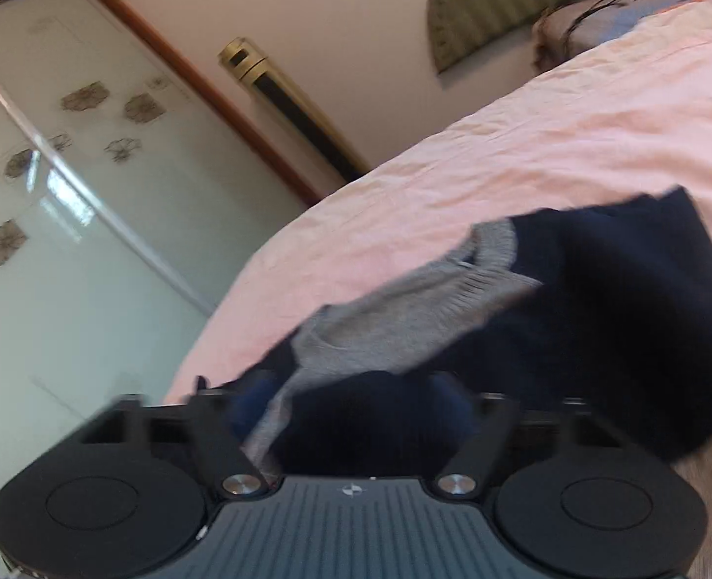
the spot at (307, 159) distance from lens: 148.2 cm
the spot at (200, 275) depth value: 104.2 cm
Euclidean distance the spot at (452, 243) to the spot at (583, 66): 36.8 cm
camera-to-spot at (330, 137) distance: 118.4 cm
